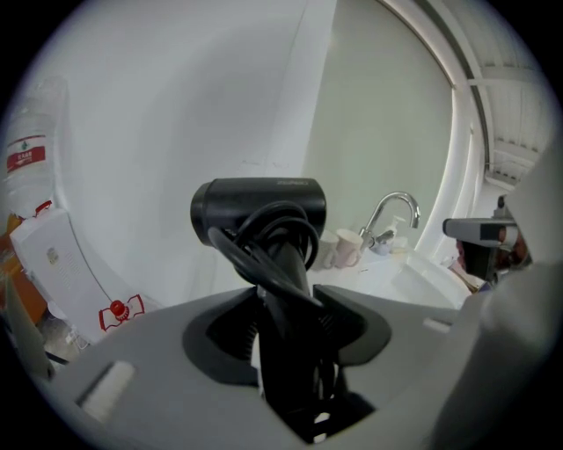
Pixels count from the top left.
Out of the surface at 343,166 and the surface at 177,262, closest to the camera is the surface at 177,262.
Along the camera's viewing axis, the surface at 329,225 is 60 cm out.
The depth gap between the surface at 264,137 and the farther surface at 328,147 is 17 cm.
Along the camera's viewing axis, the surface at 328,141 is 43 cm out.
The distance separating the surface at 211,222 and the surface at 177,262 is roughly 37 cm.
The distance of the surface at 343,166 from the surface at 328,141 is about 12 cm.
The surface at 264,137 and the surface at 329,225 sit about 46 cm from each other.
